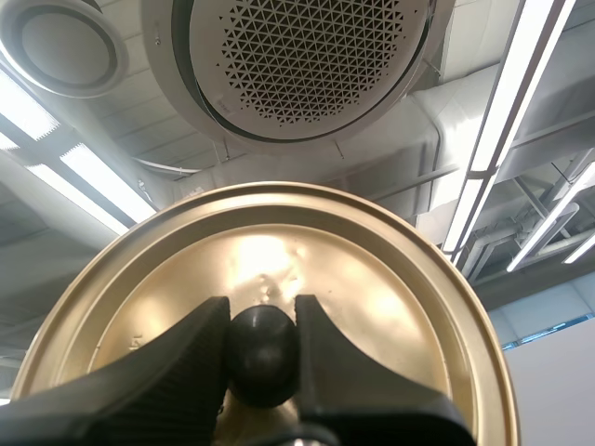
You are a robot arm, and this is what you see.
- What distance is point [475, 195] from the camera at? Roughly is fine.
- Around 2.5 meters.
- What distance is point [548, 274] from the camera at? Roughly is fine.
- Around 5.6 meters.
- What distance is point [171, 179] from the camera at? Roughly is fine.
- Around 2.3 meters.
- What distance is point [469, 249] from the camera at? Roughly is fine.
- Around 4.7 meters.
- What distance is point [323, 45] from the camera at? Roughly is fine.
- Around 1.2 meters.
